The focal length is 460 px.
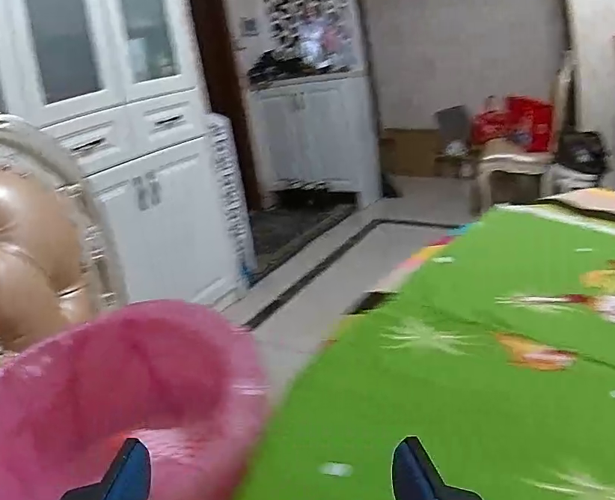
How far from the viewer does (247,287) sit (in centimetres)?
227.2

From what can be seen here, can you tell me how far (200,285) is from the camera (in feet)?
6.434

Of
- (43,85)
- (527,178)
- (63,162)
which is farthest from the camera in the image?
(527,178)

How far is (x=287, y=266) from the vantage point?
252.9 cm

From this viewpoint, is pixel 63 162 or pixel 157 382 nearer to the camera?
pixel 157 382

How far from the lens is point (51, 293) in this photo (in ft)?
1.634

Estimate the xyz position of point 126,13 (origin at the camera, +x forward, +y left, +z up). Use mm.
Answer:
(1495, 648, 932)

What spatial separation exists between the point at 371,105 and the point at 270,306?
1989mm

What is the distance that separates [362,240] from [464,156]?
1.699 metres

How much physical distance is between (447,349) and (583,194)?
52.0 cm

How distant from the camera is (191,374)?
362 millimetres

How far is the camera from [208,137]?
1.948 m

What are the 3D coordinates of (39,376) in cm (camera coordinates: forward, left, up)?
(33.4, 22.8, -10.1)

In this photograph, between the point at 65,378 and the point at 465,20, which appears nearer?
the point at 65,378

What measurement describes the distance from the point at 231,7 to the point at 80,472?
3511mm

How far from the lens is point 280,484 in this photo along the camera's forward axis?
0.766 ft

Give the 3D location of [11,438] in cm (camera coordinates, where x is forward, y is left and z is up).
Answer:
(30.1, 24.6, -14.7)

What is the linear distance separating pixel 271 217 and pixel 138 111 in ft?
5.909

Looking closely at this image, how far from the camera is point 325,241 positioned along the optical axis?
280.9 cm

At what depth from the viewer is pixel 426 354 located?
0.336 m

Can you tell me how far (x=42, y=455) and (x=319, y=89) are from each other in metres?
3.123

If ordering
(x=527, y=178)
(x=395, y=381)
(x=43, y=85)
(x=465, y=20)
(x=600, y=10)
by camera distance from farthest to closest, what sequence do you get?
1. (x=465, y=20)
2. (x=527, y=178)
3. (x=600, y=10)
4. (x=43, y=85)
5. (x=395, y=381)

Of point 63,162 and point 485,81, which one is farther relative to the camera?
point 485,81
